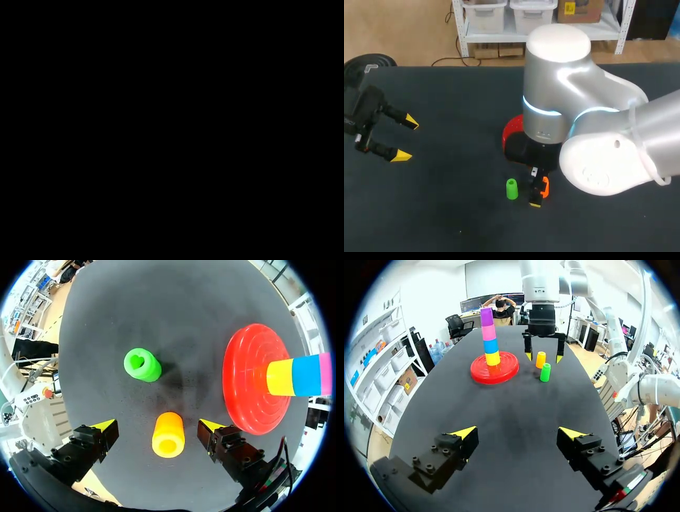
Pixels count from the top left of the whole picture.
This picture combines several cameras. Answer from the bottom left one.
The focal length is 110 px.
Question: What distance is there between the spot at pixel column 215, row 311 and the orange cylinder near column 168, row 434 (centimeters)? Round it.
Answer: Roughly 16cm

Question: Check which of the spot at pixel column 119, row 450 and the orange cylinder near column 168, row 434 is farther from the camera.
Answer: The spot at pixel column 119, row 450

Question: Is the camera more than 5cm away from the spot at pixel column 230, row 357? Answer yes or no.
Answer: Yes

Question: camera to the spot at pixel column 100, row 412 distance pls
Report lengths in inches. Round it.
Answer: Roughly 5in

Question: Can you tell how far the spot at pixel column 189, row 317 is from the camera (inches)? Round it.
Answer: Roughly 5in

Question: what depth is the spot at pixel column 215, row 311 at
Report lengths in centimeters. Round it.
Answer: Roughly 12cm

